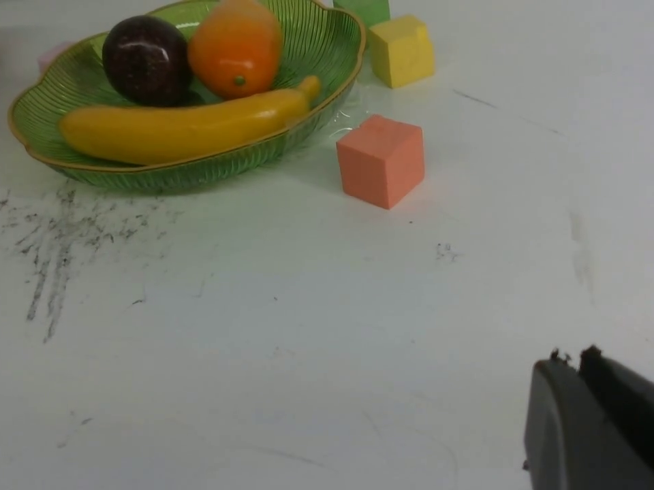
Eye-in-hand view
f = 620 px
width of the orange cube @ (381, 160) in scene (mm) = 53
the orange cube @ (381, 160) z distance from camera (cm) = 33
